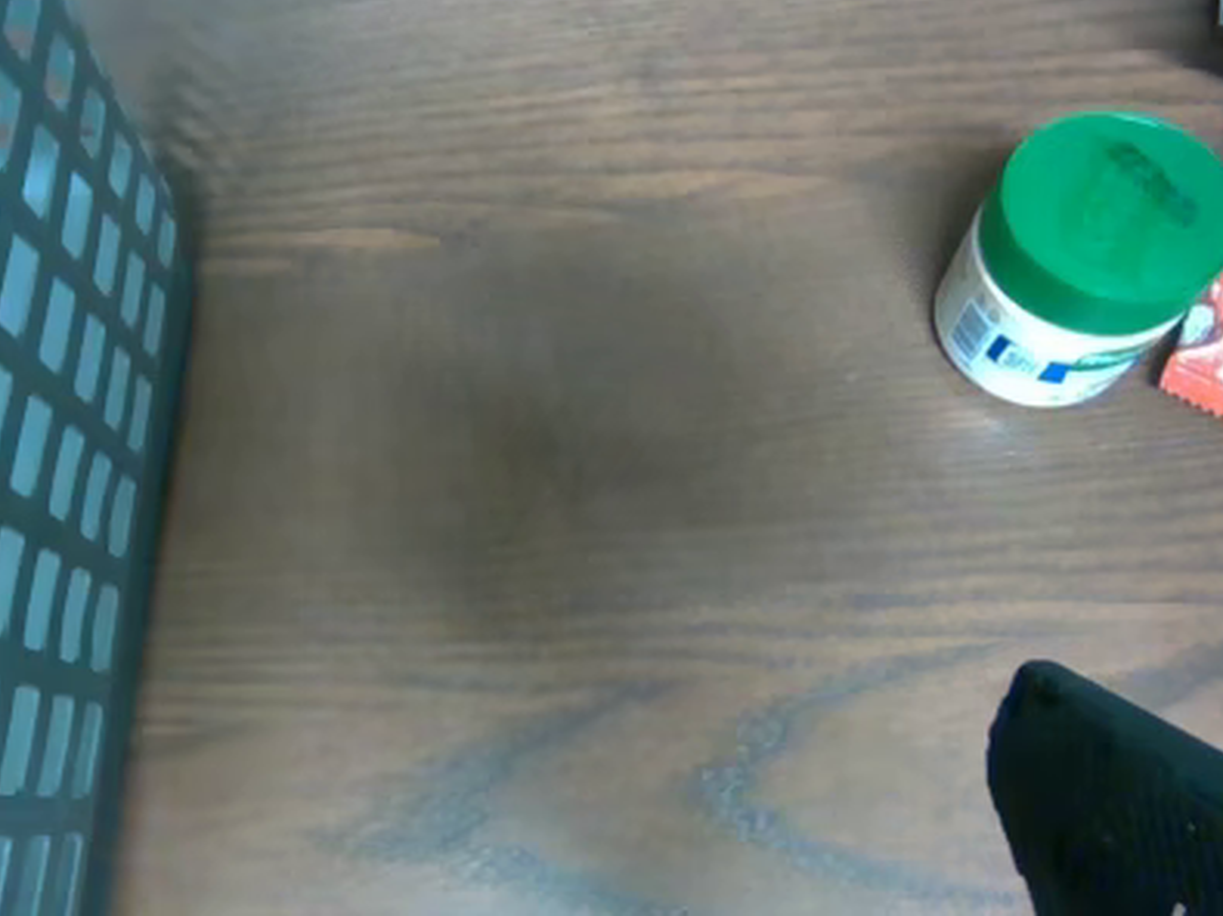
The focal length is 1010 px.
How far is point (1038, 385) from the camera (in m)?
0.333
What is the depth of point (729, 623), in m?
0.339
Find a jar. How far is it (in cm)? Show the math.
Location: (1097, 249)
Edges: (972, 381), (1184, 134)
Apparent span = sqrt((1184 - 972)**2 + (381 - 134)**2) = 326 px
Actual span ~ 10.0 cm
Distance from the camera = focal length * actual span / apparent span = 1010 * 10.0 / 326 = 31.0 cm
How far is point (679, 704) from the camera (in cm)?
33.1
